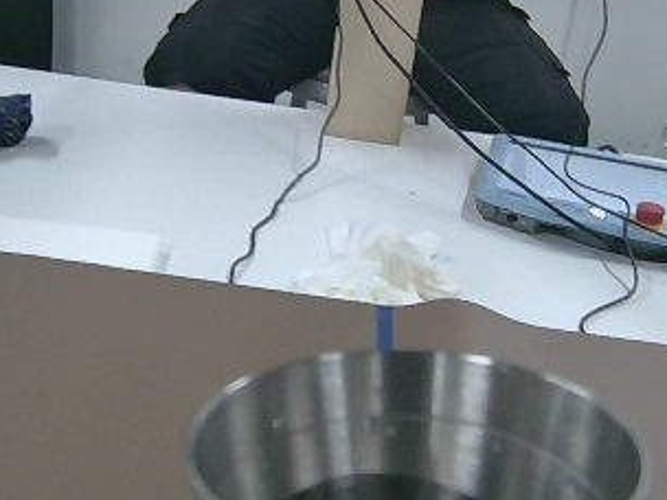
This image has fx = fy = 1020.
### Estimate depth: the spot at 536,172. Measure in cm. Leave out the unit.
112.2

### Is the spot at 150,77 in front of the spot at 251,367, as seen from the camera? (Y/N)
N

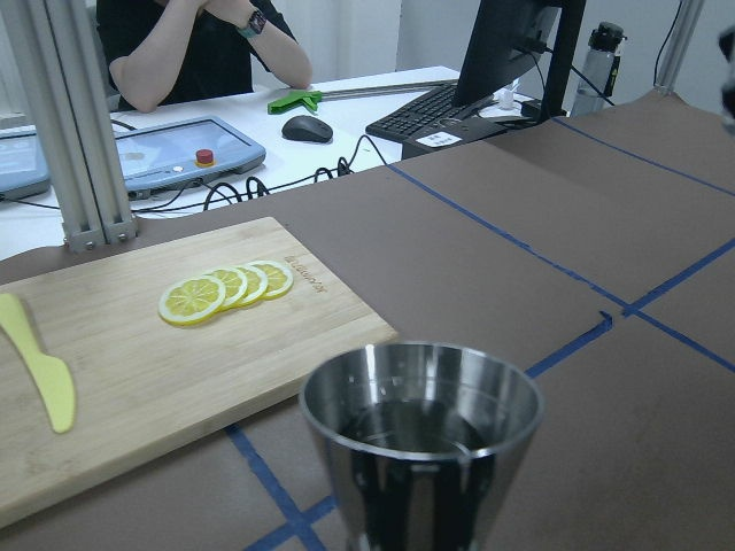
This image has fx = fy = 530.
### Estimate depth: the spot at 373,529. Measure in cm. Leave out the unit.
10.6

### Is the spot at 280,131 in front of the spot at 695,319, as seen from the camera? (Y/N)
N

